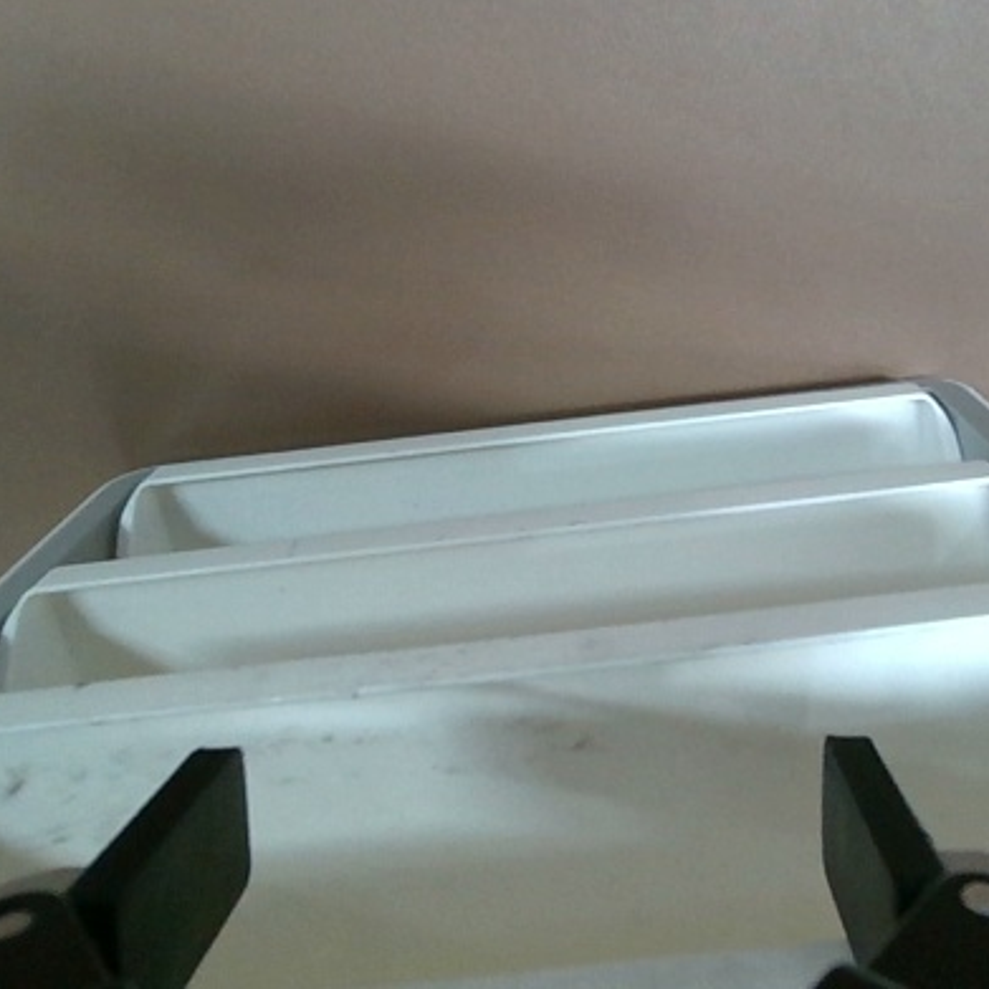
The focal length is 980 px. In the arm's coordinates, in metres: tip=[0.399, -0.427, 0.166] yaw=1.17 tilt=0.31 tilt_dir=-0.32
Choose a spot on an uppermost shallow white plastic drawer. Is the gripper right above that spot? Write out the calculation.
Uppermost shallow white plastic drawer: at (598, 459)
Spot straight below the gripper: (543, 698)
Error right in the image ≈ 0.014 m
Error up in the image ≈ -0.019 m (as if seen from straight overhead; perspective puts the point's pixel above the landing spot)
Image right, in the arm's axes = (cos(yaw), sin(yaw)) = (cos(1.17), sin(1.17)) = (0.390, 0.921)
Image up, in the arm's axes = (-sin(yaw), cos(yaw)) = (-0.921, 0.390)
Move = error right * image right + error up * image up = 0.014 * (0.390, 0.921) + (-0.019) * (-0.921, 0.390) = (0.023, 0.005) m
New position = tip + move = (0.399, -0.427) + (0.023, 0.005) = (0.422, -0.422) m
Distance to move = sqrt(0.023^2 + 0.005^2) = 0.024 m
Lined up (within 0.02 m)? 0.024 >= 0.02, so no
